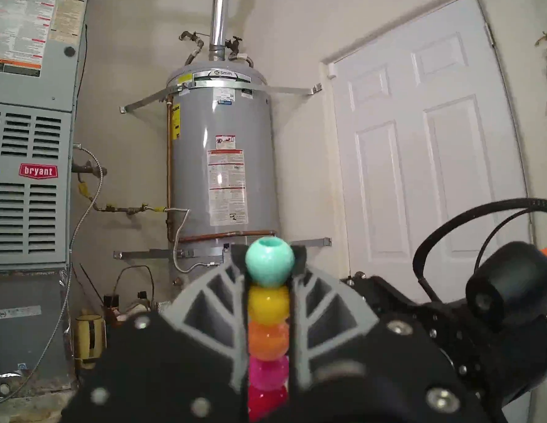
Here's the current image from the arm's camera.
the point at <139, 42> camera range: 183 centimetres
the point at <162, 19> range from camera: 194 centimetres
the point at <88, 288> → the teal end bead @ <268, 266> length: 177 centimetres
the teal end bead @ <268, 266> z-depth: 10 centimetres
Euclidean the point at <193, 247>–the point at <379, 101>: 114 centimetres
